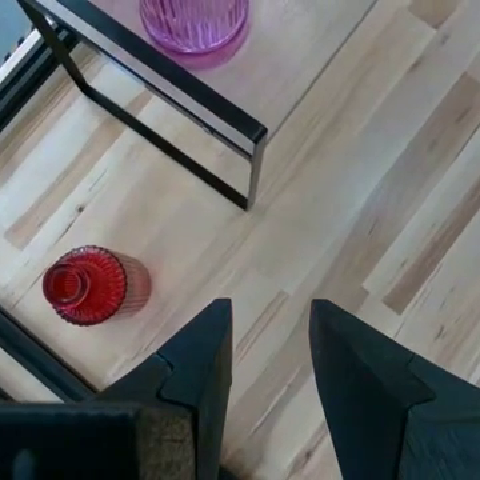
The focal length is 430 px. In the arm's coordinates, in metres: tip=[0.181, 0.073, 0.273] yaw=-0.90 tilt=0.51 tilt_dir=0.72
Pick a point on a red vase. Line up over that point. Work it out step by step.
Red vase: pixel (96, 282)
Going straight down, the gripper lands at: (259, 316)
Gap right in the picture ≈ -0.114 m
Gap up in the picture ≈ 0.024 m
Picture right, in the arm's axes = (cos(yaw), sin(yaw)) = (cos(-0.90), sin(-0.90)) = (0.622, -0.783)
Picture up, in the arm's axes = (-sin(yaw), cos(yaw)) = (0.783, 0.622)
Move = gap right × picture right + gap up × picture up = -0.114 × (0.622, -0.783) + 0.024 × (0.783, 0.622) = (-0.052, 0.104) m
Goal = tip + move = (0.181, 0.073) + (-0.052, 0.104) = (0.129, 0.177) m
Distance to move = √((-0.052)² + 0.104²) = 0.116 m
Already lined up (within 0.02 m)? 0.116 ≥ 0.02, so no
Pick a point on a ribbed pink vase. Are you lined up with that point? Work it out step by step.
Ribbed pink vase: pixel (191, 26)
Going straight down, the gripper lands at: (259, 316)
Gap right in the picture ≈ -0.039 m
Gap up in the picture ≈ 0.152 m
Picture right, in the arm's axes = (cos(yaw), sin(yaw)) = (cos(-0.90), sin(-0.90)) = (0.622, -0.783)
Picture up, in the arm's axes = (-sin(yaw), cos(yaw)) = (0.783, 0.622)
Move = gap right × picture right + gap up × picture up = -0.039 × (0.622, -0.783) + 0.152 × (0.783, 0.622) = (0.095, 0.125) m
Goal = tip + move = (0.181, 0.073) + (0.095, 0.125) = (0.276, 0.198) m
Distance to move = √(0.095² + 0.125²) = 0.157 m
Lined up (within 0.02 m)? 0.157 ≥ 0.02, so no
